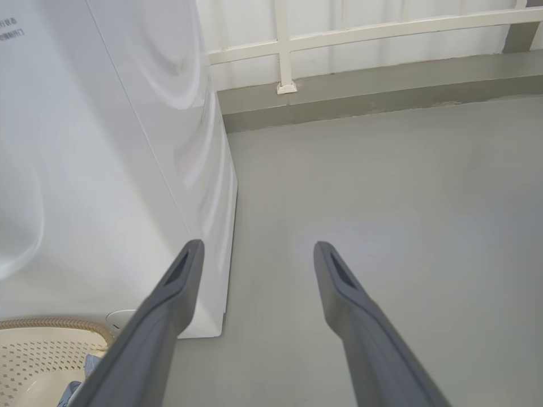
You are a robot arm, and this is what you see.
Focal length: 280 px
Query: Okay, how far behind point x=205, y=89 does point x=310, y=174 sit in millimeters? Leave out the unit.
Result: 257
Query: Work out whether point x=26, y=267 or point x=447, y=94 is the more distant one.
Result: point x=447, y=94
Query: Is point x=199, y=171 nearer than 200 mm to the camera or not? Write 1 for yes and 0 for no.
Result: 0
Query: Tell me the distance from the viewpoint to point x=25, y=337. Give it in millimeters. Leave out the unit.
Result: 358
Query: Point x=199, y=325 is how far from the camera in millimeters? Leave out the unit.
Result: 383
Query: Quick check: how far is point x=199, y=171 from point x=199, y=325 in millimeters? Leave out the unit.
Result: 221
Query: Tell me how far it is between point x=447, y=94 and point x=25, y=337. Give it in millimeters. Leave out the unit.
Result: 1183
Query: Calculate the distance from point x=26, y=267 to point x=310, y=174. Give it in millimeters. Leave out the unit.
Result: 602
